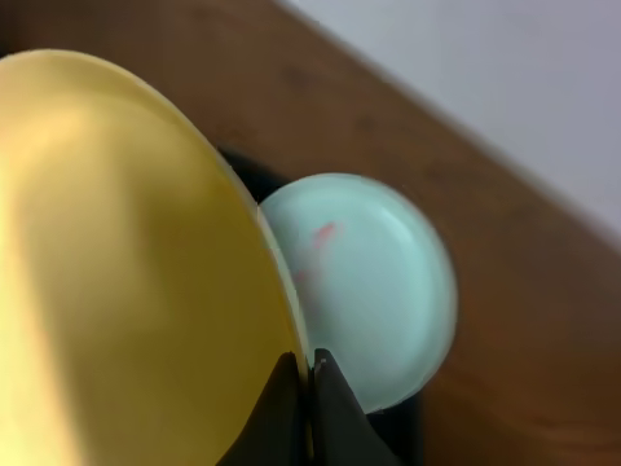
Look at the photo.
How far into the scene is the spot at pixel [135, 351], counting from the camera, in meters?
Looks like 0.135 meters.
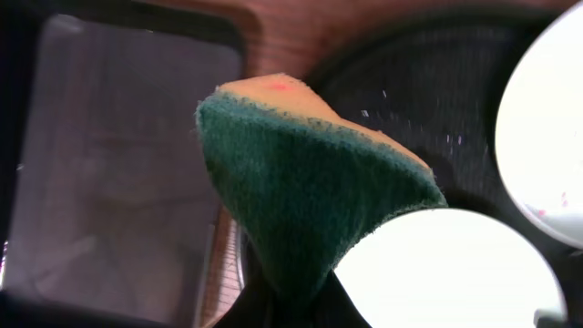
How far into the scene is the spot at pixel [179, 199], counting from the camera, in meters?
Looks like 0.245 meters.
